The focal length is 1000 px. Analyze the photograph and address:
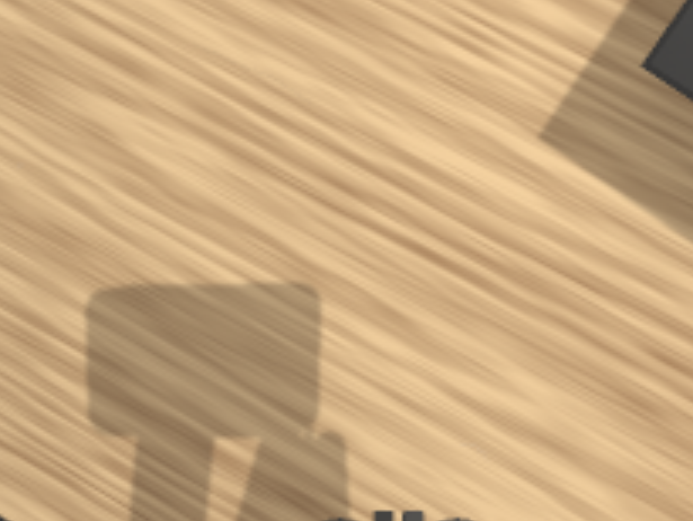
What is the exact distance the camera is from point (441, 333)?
0.23m

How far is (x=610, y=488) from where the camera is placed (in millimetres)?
225

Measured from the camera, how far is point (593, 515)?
227 mm

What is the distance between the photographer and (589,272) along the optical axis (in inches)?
8.56
